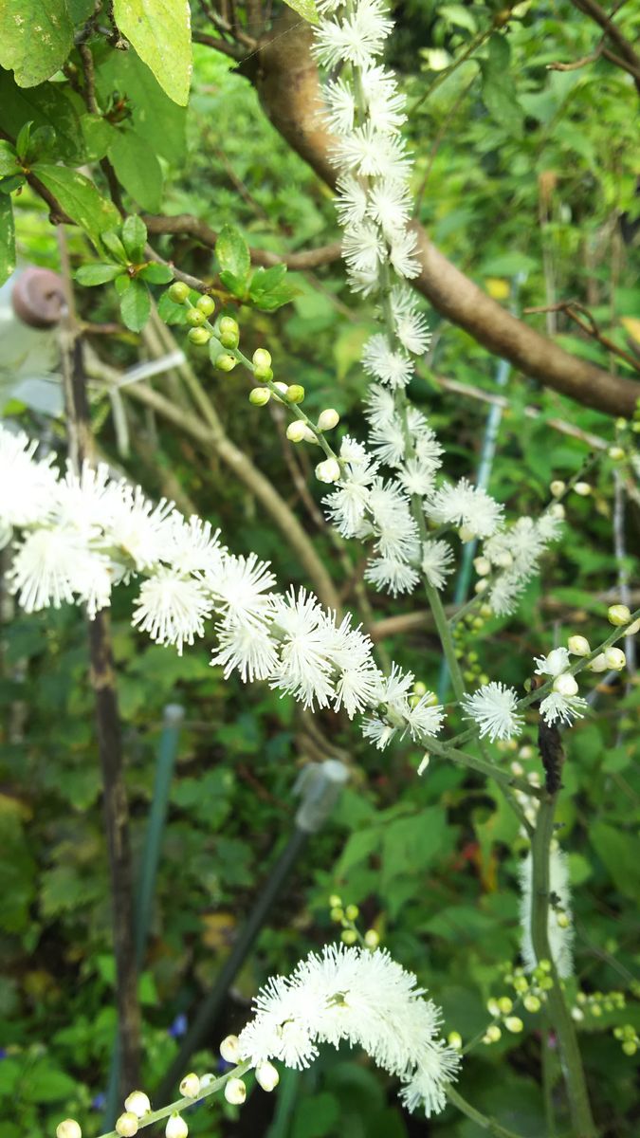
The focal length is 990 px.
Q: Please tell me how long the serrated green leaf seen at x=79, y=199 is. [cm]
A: 3.1 cm
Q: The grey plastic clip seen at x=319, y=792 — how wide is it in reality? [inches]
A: 0.9 in
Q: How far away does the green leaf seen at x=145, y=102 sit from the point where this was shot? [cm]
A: 36.9 cm
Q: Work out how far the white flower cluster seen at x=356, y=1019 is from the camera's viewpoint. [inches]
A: 11.6 in
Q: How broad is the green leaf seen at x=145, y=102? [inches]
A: 0.9 in
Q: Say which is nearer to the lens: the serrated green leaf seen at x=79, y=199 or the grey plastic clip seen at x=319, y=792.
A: The serrated green leaf
